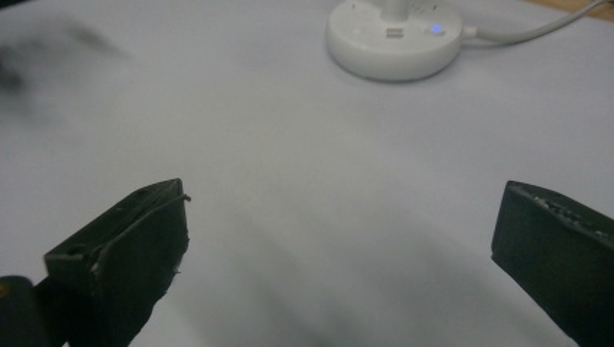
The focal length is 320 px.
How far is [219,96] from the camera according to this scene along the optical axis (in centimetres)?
26.5

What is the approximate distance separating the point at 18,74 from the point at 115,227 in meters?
0.350

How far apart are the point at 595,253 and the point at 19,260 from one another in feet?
0.834

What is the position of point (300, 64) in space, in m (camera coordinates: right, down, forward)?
(-0.005, -0.101, 0.287)

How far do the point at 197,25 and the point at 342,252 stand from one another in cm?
30.1

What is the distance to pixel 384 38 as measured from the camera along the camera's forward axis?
0.829 ft

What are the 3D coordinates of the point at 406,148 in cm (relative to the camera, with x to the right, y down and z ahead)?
(7.0, -1.8, 21.8)

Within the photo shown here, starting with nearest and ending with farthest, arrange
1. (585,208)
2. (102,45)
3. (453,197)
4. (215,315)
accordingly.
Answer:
1. (585,208)
2. (215,315)
3. (453,197)
4. (102,45)

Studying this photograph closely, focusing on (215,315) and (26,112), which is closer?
(215,315)

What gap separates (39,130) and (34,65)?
108 millimetres

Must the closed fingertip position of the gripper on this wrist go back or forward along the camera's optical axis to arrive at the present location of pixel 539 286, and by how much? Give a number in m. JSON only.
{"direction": "back", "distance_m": 0.038}

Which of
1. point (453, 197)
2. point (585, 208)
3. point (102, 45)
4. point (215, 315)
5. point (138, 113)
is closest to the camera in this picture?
point (585, 208)

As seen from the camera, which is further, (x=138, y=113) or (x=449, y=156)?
(x=138, y=113)

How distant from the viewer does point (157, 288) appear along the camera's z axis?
7.2cm

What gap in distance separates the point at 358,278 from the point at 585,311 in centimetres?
10.8

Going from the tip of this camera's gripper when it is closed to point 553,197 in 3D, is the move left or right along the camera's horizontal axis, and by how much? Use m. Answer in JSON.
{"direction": "right", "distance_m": 0.051}

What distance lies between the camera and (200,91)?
0.270 metres

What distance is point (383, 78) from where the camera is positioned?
0.847 feet

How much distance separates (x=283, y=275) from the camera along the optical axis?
168mm

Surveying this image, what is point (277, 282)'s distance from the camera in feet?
0.543

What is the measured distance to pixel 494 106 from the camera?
9.47 inches

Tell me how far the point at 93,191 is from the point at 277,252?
134 millimetres

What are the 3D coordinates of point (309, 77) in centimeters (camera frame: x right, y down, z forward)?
(0.3, -8.5, 27.5)

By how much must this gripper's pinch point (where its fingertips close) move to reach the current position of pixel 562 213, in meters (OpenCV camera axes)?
(0.049, 0.001, -0.042)

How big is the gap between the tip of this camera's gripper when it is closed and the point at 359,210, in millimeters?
82

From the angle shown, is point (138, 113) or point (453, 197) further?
point (138, 113)

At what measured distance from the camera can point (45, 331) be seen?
4.9 centimetres
